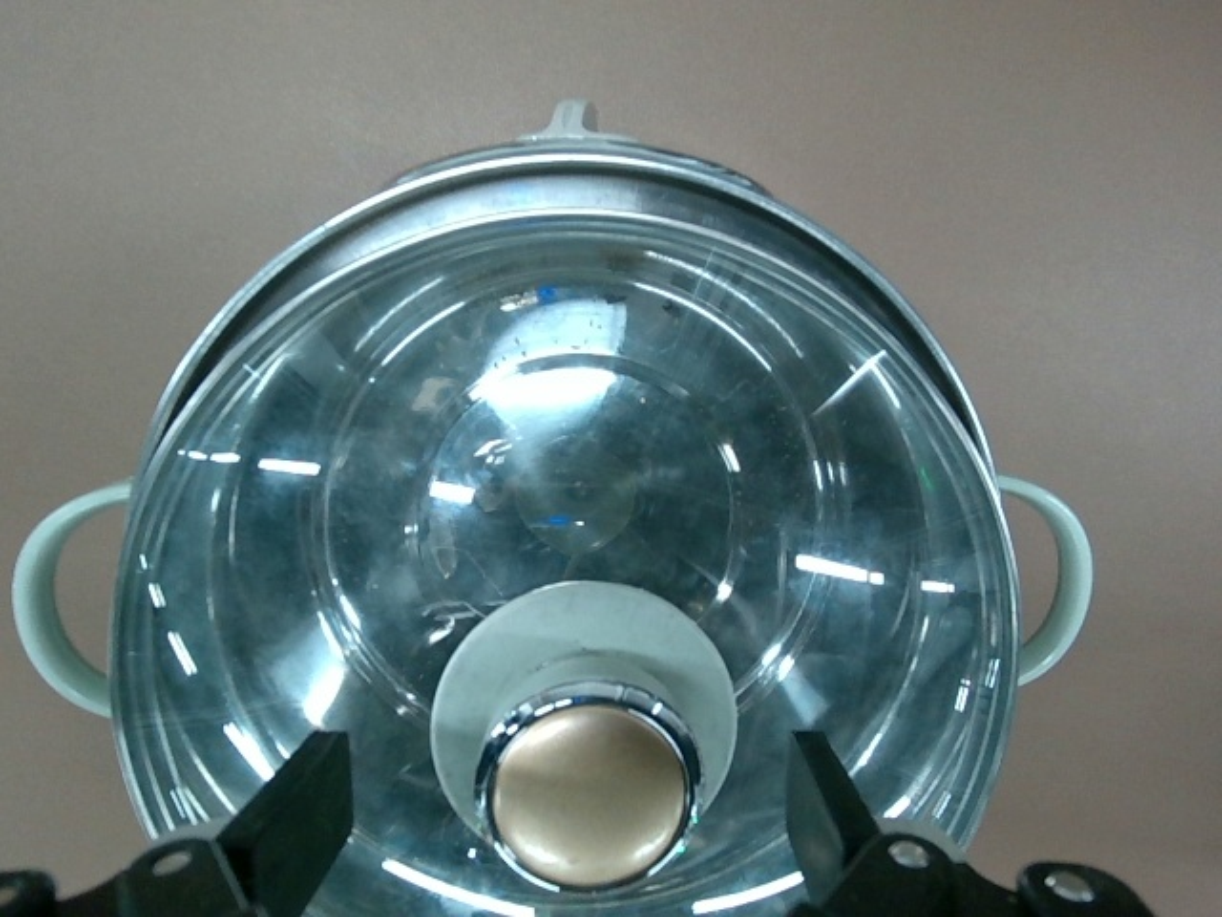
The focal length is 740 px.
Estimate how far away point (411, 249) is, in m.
0.167
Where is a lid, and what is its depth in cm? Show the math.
Pixel: (537, 392)
Opposite edges: (128, 535), (1005, 535)
Apparent size = 1005 - 128 = 877 px
Actual size ≈ 22.7 cm
Depth = focal length · actual size / apparent size = 740 · 22.7 / 877 = 19.2 cm
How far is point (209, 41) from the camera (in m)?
0.284
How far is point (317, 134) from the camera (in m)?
0.293
